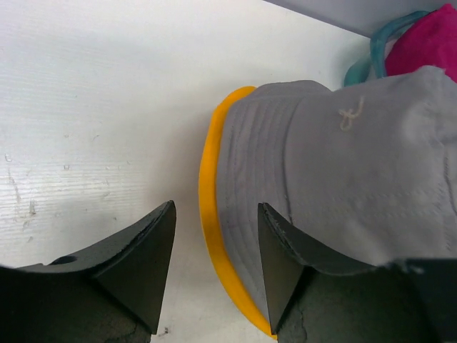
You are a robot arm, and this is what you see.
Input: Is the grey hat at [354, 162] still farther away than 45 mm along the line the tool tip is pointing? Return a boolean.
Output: false
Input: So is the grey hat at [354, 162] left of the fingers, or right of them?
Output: Hmm, right.
